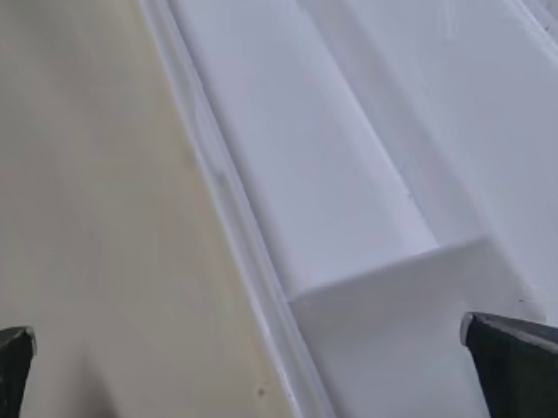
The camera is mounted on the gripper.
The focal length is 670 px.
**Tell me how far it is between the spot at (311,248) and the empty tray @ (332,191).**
1.6 centimeters

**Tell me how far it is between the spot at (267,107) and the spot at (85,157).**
4.4 centimeters

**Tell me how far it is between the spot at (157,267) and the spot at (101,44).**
6.8 centimeters

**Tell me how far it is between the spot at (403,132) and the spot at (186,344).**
7.0 centimeters

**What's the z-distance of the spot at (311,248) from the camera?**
13.9 centimeters

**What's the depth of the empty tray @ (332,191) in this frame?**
14.8 centimeters

